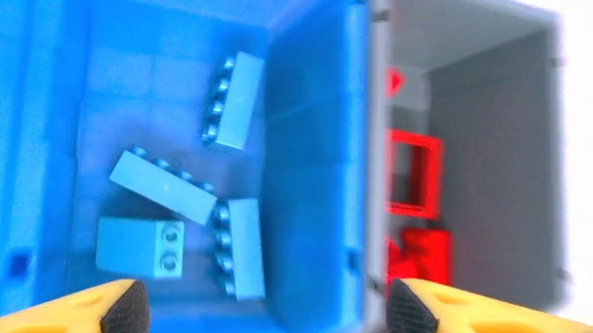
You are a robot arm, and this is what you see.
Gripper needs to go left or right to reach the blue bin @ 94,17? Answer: left
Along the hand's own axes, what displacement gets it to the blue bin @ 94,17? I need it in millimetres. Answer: left 112; up 38; forward 203
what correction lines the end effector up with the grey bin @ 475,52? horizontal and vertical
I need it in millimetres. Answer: right 165; up 6
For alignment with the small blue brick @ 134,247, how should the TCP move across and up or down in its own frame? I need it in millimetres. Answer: left 76; down 79
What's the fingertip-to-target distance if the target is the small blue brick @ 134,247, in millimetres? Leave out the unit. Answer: 158
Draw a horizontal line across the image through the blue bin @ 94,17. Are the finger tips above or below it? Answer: below
